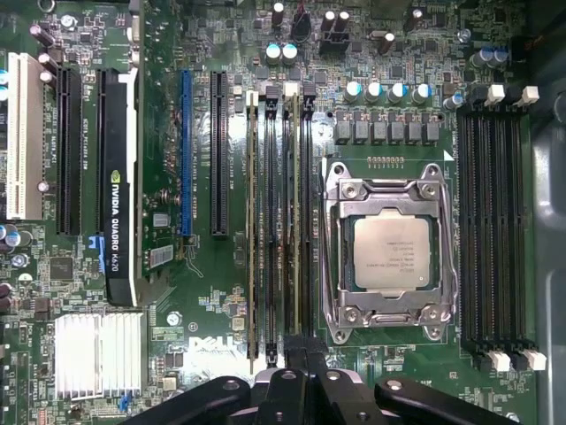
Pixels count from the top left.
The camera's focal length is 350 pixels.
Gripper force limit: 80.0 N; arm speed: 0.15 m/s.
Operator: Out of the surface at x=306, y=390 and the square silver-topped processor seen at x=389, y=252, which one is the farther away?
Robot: The square silver-topped processor seen at x=389, y=252.
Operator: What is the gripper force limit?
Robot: The gripper force limit is 80.0 N.
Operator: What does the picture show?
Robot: A green Dell computer motherboard seen from above, with a processor in its socket, memory slots, an NVIDIA Quadro card and a dark gripper at the bottom edge.
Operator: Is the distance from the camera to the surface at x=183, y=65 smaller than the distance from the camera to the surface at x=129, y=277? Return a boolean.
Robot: False
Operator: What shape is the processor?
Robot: It is roughly square.
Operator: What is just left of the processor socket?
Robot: Memory slots with modules in them
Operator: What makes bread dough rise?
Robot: Yeast
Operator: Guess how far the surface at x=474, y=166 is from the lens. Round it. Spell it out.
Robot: Twenty-one centimetres.
